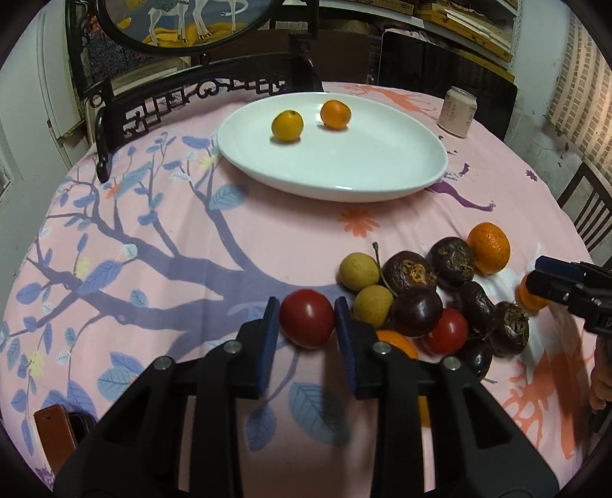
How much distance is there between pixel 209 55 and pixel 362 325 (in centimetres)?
39.3

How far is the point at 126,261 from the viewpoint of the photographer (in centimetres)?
15.1

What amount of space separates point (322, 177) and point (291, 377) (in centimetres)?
17.0

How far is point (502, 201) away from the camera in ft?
0.748

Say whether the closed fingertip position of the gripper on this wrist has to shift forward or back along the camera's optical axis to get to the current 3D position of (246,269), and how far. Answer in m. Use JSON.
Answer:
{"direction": "forward", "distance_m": 0.023}

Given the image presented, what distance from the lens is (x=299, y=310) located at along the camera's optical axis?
11.2 cm

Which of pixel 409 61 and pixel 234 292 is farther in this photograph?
pixel 409 61

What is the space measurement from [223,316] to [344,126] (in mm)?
263

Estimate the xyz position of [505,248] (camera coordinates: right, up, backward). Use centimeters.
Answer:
(16.5, -0.4, -14.2)

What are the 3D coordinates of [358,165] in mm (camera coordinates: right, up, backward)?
(54, 80, -231)

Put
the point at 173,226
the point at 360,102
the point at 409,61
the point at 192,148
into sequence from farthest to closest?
1. the point at 409,61
2. the point at 360,102
3. the point at 192,148
4. the point at 173,226

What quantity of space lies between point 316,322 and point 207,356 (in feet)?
0.184

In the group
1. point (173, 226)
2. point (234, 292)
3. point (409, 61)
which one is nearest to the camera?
point (234, 292)

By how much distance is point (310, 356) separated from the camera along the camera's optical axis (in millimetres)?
121

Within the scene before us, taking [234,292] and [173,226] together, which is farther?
[173,226]

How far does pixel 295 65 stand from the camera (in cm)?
33.2

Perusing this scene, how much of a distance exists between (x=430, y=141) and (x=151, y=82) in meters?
0.398

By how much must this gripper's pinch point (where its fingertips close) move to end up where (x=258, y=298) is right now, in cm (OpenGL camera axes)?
(-2.9, 0.0, -1.0)

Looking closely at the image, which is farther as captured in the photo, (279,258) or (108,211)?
(108,211)

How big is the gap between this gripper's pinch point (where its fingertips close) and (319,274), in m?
0.029

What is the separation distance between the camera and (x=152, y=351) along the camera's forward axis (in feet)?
0.369

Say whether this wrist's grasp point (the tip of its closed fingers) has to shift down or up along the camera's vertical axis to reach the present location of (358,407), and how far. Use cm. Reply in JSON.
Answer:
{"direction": "down", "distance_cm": 5.5}

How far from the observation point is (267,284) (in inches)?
5.82

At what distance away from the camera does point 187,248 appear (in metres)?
0.161

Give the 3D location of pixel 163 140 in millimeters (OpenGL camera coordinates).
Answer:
(-199, 142, -263)

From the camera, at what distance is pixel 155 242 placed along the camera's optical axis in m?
0.163

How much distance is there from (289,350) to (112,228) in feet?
0.655
